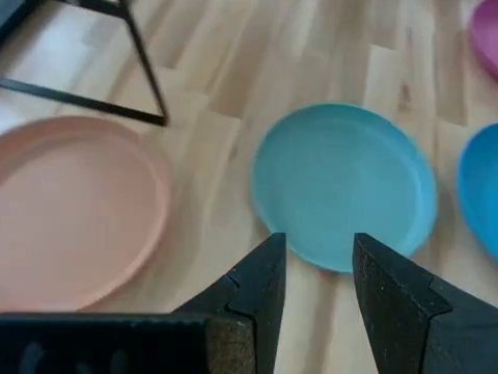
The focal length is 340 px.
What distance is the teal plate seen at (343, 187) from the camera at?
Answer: Depth: 34.9 centimetres.
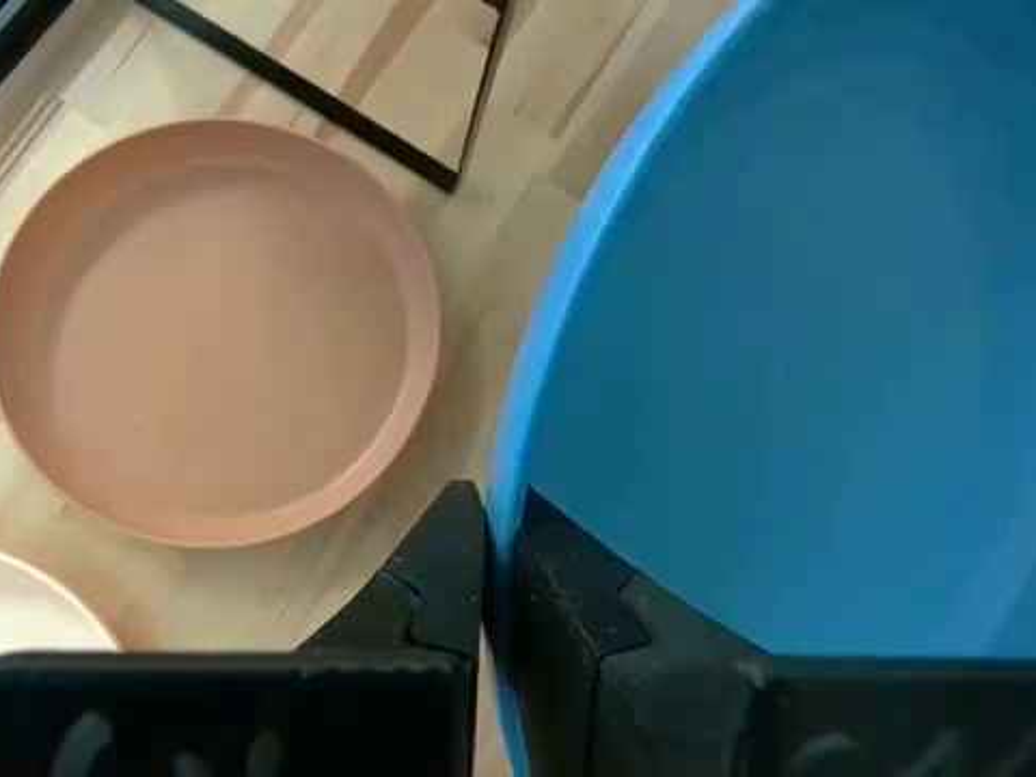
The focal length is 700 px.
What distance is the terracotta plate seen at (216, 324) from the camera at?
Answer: Depth: 31.2 centimetres.
